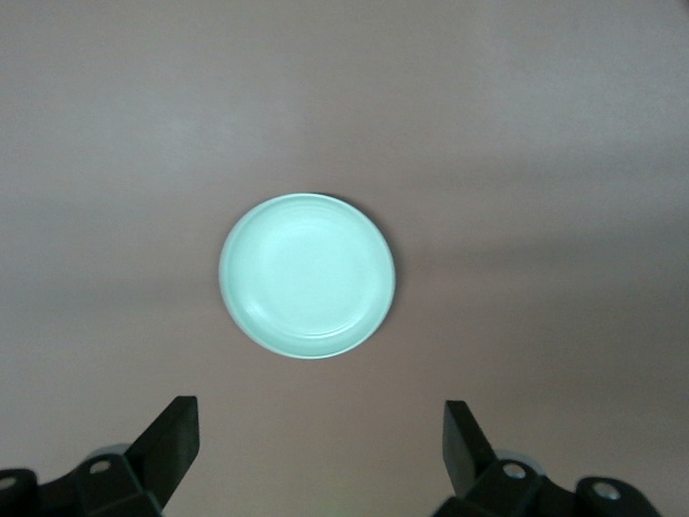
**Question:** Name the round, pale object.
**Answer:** a mint-green plate

**Question:** Please state the horizontal and vertical adjustment that aligns the gripper's axis with the pale green plate at (307, 276). [centimetres] Answer in a sentence.
**Answer:** I'd say 3.9 cm left and 1.6 cm up.

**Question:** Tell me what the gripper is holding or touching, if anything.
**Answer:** The gripper isn't holding or touching anything.

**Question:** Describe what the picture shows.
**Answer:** A pale mint-green plate lies on a plain greyish-beige surface, with two black gripper fingers at the bottom of the view.

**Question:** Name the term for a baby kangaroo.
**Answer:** a joey

